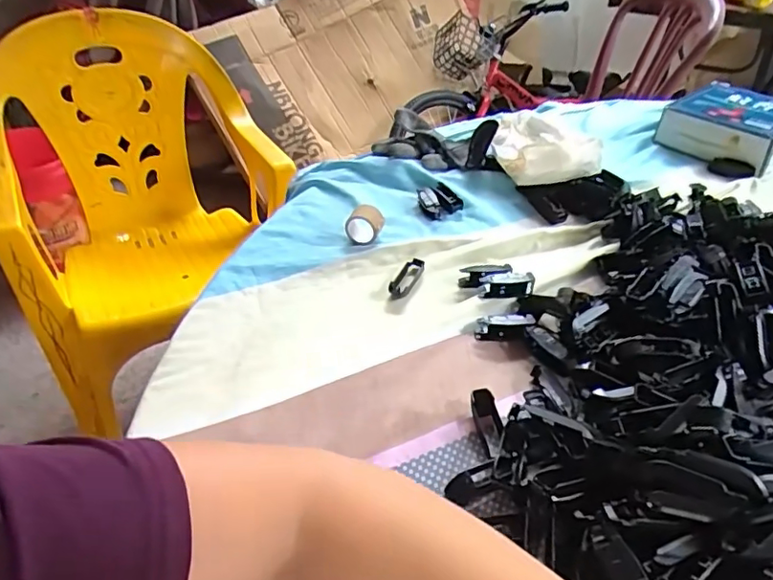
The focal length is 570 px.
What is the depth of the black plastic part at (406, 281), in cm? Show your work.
Opposite edges: (422, 260), (391, 298)
Real size ≈ 4.5 cm
Apparent size = √((422 - 391)² + (298 - 260)²) = 49 px
Depth = focal length × real size / apparent size = 570 × 4.5 / 49 = 52.3 cm
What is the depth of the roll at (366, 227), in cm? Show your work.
Opposite edges: (364, 204), (364, 245)
Real size ≈ 4.2 cm
Apparent size = 245 - 204 = 41 px
Depth = focal length × real size / apparent size = 570 × 4.2 / 41 = 58.4 cm
